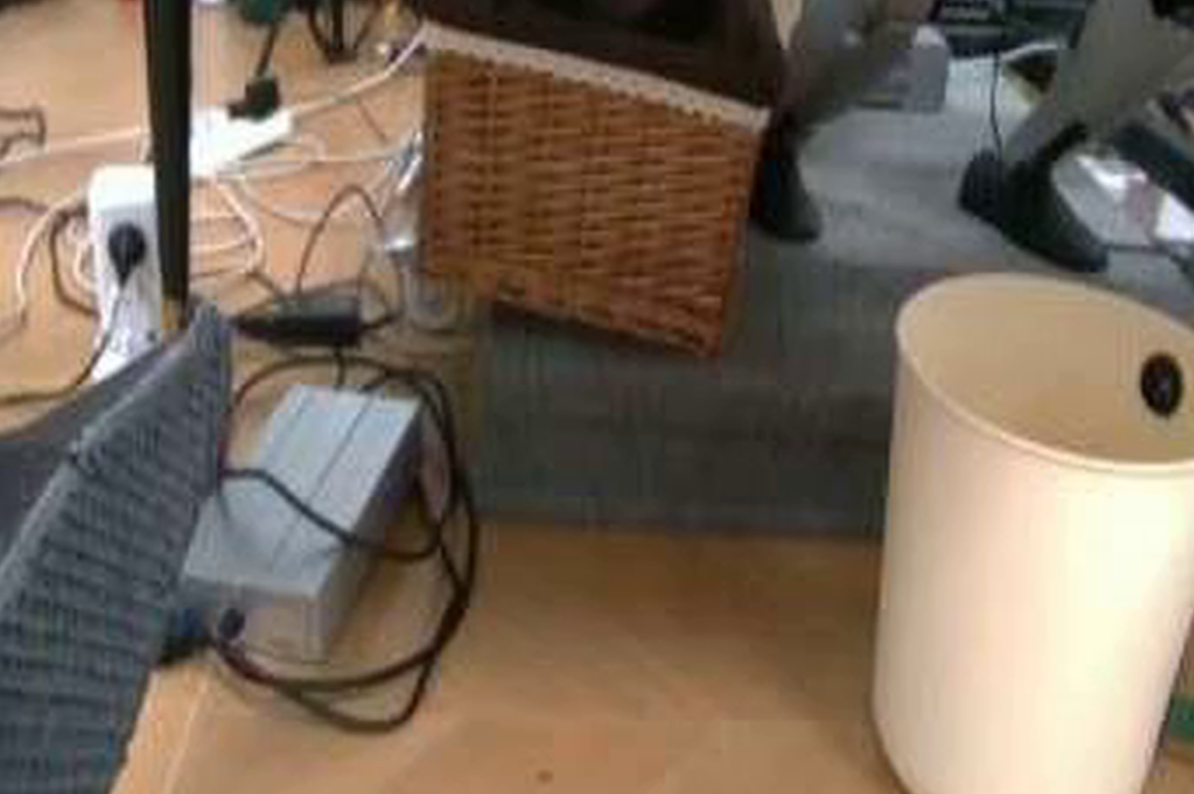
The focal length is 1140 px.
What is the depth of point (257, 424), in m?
1.143
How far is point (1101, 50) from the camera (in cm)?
119.1
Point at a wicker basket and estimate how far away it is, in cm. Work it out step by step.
Location: (582, 187)
Endpoints: (428, 152), (741, 231)
Apparent size = √((741 − 428)² + (231 − 152)²) = 323 px
True size ≈ 28.6 cm
Depth = focal length × true size ÷ apparent size = 1140 × 28.6 ÷ 323 = 100.9 cm
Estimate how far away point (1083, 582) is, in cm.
67.6
